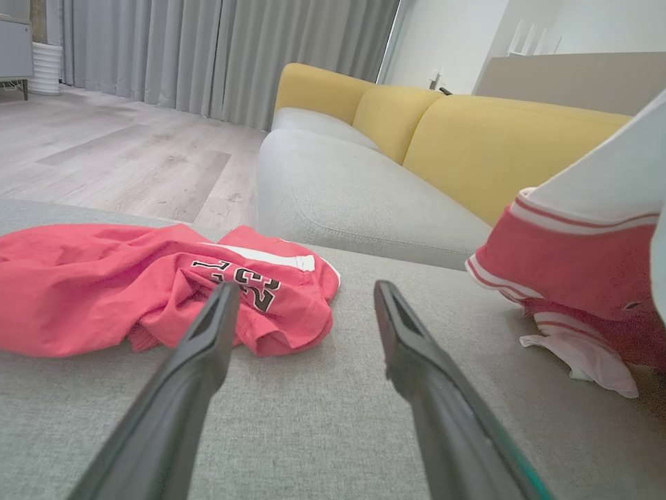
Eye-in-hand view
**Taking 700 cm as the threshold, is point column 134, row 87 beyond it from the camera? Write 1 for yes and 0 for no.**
0

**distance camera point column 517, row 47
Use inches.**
66.6 in

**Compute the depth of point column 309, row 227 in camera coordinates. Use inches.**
24.9 in

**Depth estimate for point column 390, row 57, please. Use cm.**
318.2 cm

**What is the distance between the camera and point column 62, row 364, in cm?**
17.6 cm

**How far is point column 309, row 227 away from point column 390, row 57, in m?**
3.121 m

